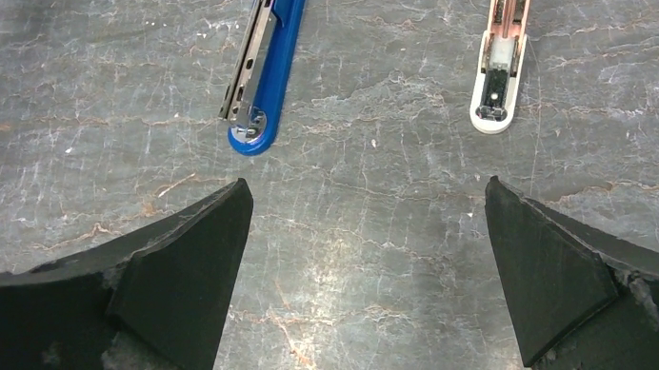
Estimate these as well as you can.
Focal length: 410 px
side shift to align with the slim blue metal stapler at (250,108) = left: 8.4 cm
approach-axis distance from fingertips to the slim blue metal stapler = 12.1 cm
